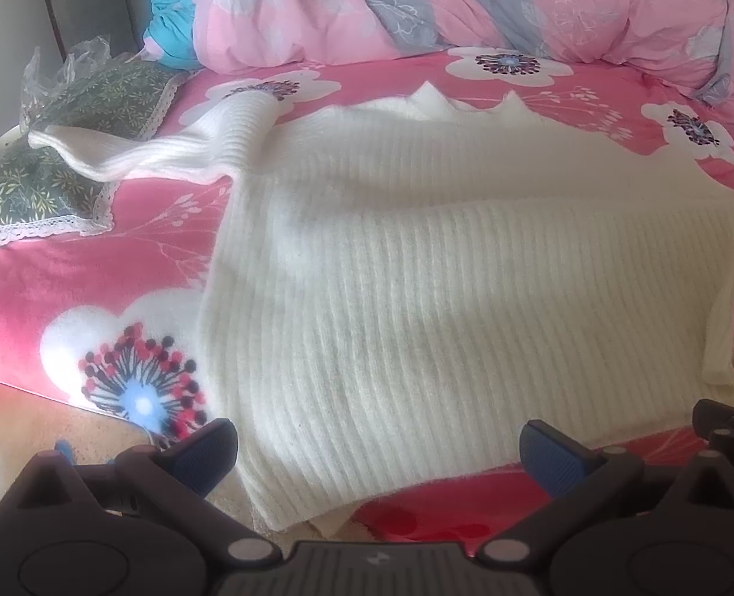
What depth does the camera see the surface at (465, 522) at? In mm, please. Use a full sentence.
The surface at (465, 522) appears at a camera distance of 313 mm.

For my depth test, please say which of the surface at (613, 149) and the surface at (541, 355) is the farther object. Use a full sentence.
Seen from the camera, of the surface at (613, 149) and the surface at (541, 355) the further one is the surface at (613, 149).

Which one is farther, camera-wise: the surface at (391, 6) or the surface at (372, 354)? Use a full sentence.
As for the surface at (391, 6) and the surface at (372, 354), the farther away is the surface at (391, 6).

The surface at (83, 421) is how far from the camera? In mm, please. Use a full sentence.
The z-distance from the camera to the surface at (83, 421) is 337 mm.

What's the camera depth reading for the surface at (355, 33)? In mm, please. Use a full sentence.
The camera is separated from the surface at (355, 33) by 724 mm.

